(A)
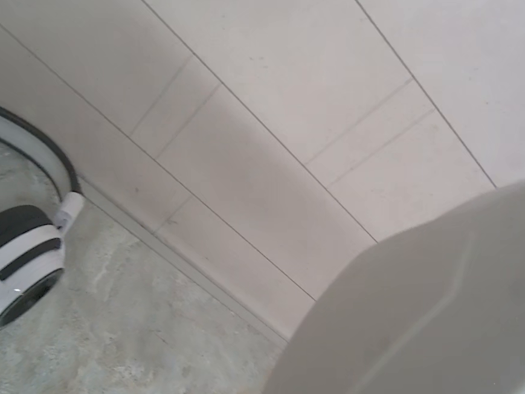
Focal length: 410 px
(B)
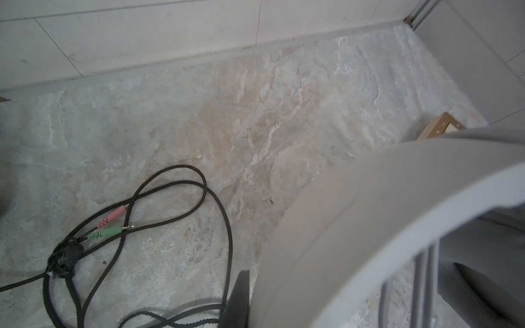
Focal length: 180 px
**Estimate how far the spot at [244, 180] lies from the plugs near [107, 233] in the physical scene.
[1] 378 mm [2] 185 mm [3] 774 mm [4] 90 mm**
2

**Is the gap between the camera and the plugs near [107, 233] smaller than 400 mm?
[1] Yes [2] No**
1

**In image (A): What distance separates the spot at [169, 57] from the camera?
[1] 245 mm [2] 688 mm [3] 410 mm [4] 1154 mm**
3

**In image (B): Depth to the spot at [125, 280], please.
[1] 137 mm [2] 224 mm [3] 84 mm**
2

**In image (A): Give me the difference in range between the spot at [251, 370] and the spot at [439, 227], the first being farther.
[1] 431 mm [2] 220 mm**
1

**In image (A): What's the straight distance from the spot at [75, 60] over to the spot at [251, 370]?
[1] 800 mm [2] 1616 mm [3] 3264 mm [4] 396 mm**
4

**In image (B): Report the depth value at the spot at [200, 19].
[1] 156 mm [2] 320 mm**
2

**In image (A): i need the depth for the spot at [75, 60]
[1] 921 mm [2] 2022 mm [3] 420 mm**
3

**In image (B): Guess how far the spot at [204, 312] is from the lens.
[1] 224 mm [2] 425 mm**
1

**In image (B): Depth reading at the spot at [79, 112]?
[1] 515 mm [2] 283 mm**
2

